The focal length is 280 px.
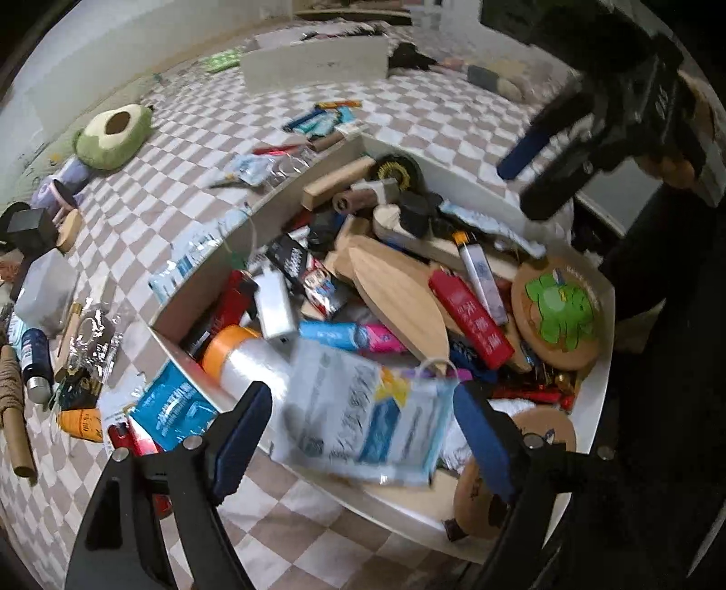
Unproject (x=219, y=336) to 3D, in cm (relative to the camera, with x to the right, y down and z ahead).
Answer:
(-9.0, 1.6, 16.2)

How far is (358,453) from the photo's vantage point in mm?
138

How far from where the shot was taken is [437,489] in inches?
5.98

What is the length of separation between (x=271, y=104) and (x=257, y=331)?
1.578ft

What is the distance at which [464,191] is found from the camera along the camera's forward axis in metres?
0.242

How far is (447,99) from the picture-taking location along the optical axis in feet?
1.338

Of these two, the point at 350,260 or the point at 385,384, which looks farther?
the point at 350,260

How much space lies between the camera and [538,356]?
0.166 m

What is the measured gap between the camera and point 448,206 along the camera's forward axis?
203 millimetres

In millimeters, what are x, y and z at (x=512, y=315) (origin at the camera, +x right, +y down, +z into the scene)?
(118, 3, 194)

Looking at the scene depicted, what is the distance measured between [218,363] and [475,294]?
183 millimetres

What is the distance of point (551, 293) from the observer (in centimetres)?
18.2

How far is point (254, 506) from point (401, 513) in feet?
0.324

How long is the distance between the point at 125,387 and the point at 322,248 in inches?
8.71

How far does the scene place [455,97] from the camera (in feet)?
1.370

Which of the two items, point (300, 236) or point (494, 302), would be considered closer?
point (494, 302)

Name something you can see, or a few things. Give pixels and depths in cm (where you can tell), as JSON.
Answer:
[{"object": "blue-and-white sachet", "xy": [363, 420], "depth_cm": 13.7}, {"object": "white box", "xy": [599, 400]}]

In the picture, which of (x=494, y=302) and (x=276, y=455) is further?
(x=494, y=302)
